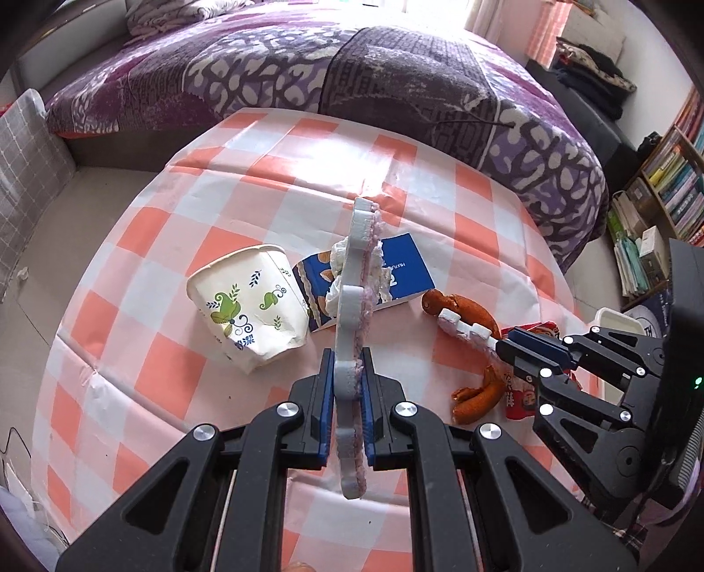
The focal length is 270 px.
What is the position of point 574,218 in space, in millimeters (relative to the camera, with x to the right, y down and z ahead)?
(386, -124, 324)

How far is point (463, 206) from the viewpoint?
283 millimetres

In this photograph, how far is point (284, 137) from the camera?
0.990 feet

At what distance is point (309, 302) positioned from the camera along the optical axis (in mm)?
209

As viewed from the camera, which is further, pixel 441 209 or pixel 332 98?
pixel 332 98

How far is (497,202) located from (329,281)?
0.854ft

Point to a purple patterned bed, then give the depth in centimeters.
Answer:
[352, 75], 30.5 centimeters

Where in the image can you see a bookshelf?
(673,176)

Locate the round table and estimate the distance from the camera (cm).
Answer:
(153, 361), 18.0 cm

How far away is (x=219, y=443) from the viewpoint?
0.06 m

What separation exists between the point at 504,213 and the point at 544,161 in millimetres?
153

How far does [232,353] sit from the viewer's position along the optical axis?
6.60 inches

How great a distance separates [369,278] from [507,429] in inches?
7.93

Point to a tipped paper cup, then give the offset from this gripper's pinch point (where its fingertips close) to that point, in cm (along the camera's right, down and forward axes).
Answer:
(251, 308), offset (-6.4, -2.4, 4.3)

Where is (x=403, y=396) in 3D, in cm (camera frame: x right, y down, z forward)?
(2.0, 3.7, 8.9)

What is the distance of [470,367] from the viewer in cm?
21.1

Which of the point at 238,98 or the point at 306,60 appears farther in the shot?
the point at 238,98

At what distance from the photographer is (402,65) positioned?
0.29m

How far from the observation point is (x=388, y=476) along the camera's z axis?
168 mm

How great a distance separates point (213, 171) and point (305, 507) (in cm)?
33.7

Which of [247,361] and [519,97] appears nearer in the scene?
[247,361]
